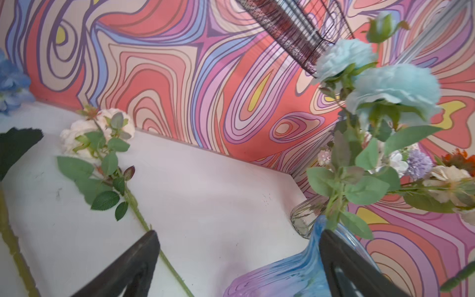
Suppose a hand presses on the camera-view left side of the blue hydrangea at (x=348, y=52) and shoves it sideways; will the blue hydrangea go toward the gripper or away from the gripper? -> Away from the gripper.
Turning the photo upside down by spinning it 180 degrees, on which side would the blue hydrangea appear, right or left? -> Left.
